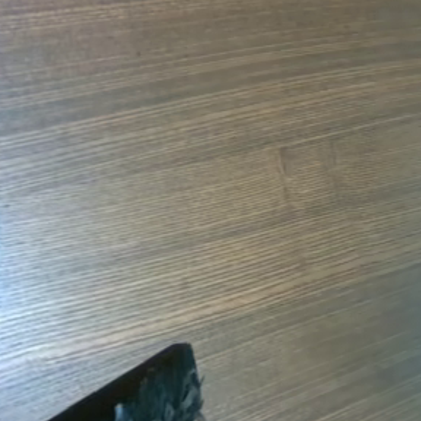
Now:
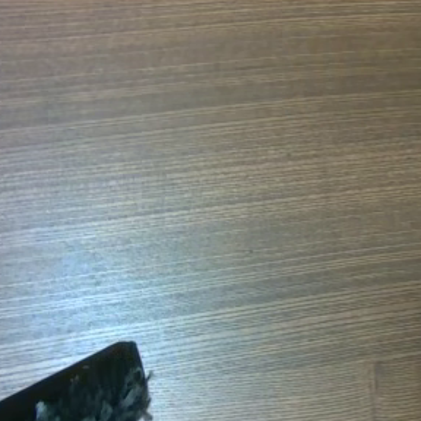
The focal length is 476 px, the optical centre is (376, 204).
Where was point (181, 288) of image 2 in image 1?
[67, 94]
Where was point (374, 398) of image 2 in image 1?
[285, 179]
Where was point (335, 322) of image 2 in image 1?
[238, 116]
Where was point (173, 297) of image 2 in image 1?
[59, 103]
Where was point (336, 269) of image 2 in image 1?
[231, 68]
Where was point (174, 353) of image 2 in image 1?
[75, 158]
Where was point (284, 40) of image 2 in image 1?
out of view
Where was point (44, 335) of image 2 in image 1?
out of view
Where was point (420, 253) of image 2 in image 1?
[308, 50]
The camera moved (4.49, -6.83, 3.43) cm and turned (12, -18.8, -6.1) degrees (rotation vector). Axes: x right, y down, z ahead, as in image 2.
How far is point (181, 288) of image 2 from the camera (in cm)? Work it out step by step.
Match in image 1: (67, 94)
Lens distortion: small
Corrected for the turn = (67, 94) rotated by (-12, 18.8, 6.1) degrees = (267, 184)
Disparity in y = 184 - 288 = -104 px
Pixels from centre = 184 - 204 = -20 px
Depth = (focal length * move down - pixels from centre * move ahead) / disparity = (476 * (-6.83) - (-20) * 3.43) / (-104) = (-3251.08 - (-68.6)) / (-104) = -3182.48 / (-104) = 30.6 cm
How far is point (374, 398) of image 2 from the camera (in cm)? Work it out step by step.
Match in image 1: (285, 179)
Lens distortion: small
Corrected for the turn = (285, 179) rotated by (-12, 18.8, 6.1) degrees = (441, 279)
Disparity in y = 279 - 398 = -119 px
Pixels from centre = 279 - 204 = 75 px
Depth = (focal length * move down - pixels from centre * move ahead) / disparity = (476 * (-6.83) - 75 * 3.43) / (-119) = (-3251.08 - 257.25) / (-119) = -3508.33 / (-119) = 29.5 cm
